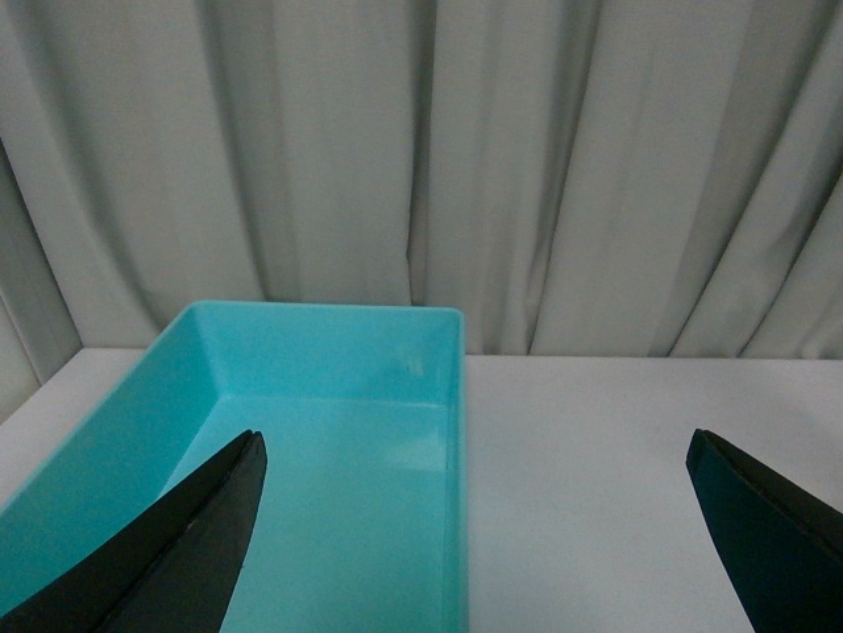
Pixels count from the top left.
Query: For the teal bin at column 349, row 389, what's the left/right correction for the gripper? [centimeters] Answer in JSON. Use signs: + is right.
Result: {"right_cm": -7.5}
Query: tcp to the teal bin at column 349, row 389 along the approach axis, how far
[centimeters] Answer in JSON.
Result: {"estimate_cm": 32.0}
